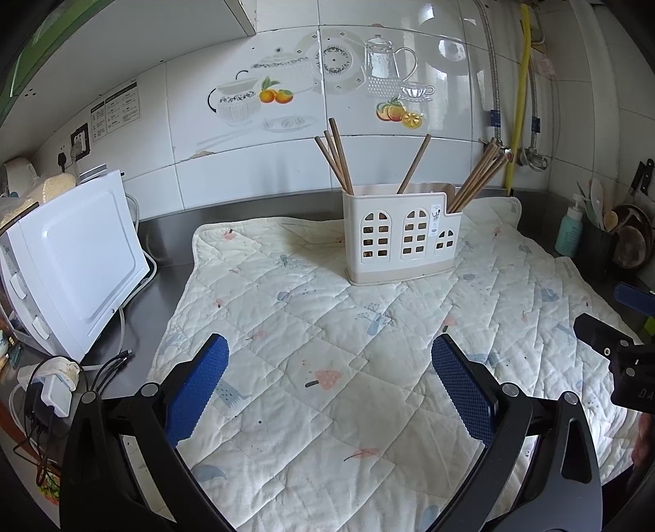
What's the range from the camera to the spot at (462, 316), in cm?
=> Looks like 30.7 cm.
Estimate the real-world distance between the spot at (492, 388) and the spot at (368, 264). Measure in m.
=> roughly 0.317 m
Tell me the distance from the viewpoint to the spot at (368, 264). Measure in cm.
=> It's about 37.9 cm away.
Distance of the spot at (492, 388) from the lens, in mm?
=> 65 mm.
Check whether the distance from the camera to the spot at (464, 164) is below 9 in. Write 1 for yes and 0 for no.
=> 0
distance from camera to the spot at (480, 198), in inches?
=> It's about 19.6 in away.
